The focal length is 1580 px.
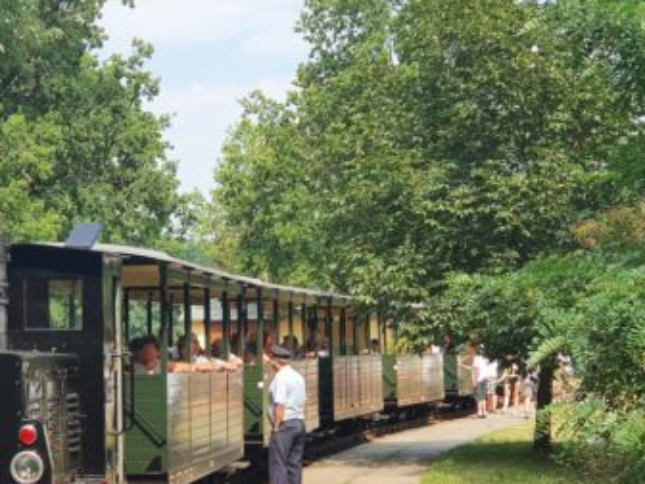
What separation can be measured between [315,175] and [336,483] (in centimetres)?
3010

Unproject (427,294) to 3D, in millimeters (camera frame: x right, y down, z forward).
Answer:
(1585, 806, 24192)

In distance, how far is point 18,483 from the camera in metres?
10.6

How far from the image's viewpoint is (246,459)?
2197 cm

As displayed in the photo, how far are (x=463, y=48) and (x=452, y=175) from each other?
1.98 m

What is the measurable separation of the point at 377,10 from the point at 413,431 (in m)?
27.7

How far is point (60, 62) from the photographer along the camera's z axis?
54381mm

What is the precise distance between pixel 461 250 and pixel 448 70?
2910 millimetres

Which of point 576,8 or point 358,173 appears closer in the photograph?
point 576,8

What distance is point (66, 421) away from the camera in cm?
1235

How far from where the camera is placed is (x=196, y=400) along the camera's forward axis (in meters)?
16.0

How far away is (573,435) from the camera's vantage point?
9.76 meters

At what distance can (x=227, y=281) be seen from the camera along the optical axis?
18.5m

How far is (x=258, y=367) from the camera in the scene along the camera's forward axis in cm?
2172

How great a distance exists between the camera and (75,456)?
12677 mm

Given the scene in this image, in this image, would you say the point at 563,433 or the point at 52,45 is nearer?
the point at 563,433

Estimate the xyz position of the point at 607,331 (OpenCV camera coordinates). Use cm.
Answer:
(166, 52, 937)

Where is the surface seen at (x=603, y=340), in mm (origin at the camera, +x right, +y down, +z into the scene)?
(1686, 597, 9645)

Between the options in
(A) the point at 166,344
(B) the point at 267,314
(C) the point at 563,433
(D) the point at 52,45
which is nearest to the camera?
(C) the point at 563,433

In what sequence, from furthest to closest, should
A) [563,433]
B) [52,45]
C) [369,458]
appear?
[52,45] > [369,458] > [563,433]

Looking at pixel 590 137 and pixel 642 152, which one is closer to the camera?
pixel 642 152

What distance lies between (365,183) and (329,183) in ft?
79.1

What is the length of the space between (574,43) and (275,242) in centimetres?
4794
